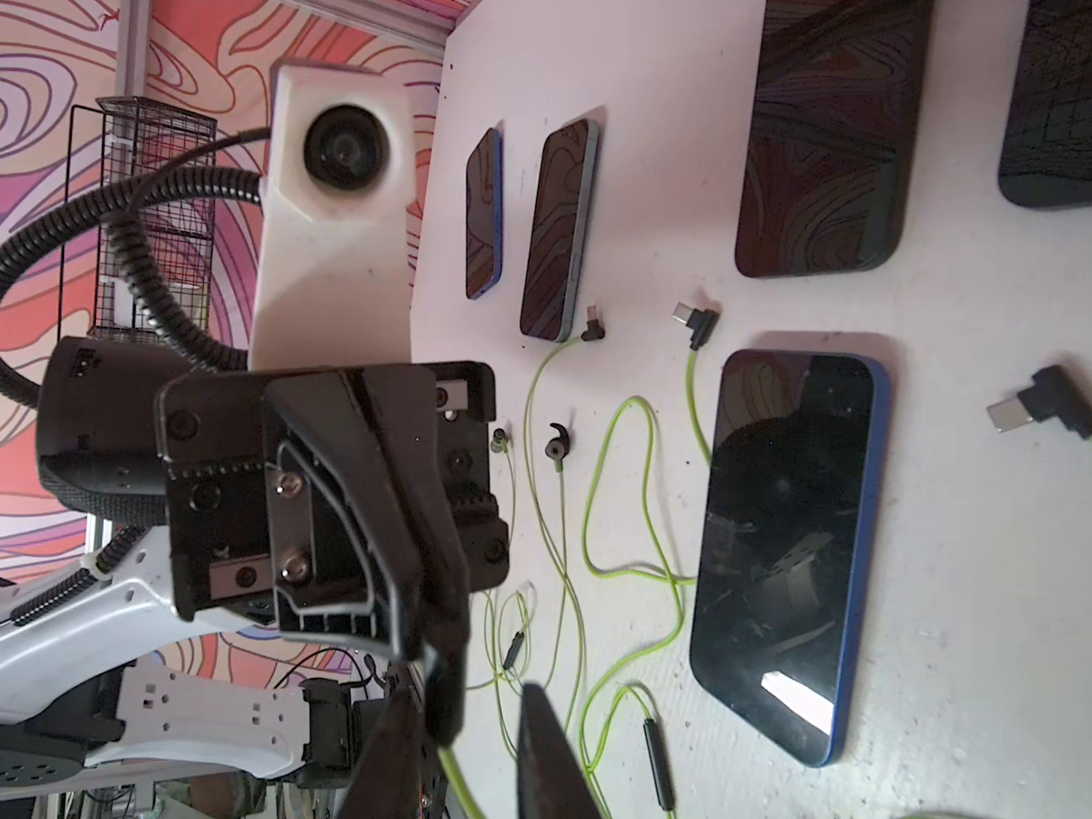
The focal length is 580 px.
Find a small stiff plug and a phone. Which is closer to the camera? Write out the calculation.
Small stiff plug: pixel (1048, 399), depth ≈ 17.1 cm
Phone: pixel (801, 406), depth ≈ 24.3 cm
Depths: 17.1 < 24.3
Closer: small stiff plug
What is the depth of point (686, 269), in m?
0.32
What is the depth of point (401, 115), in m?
0.15
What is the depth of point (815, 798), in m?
0.23
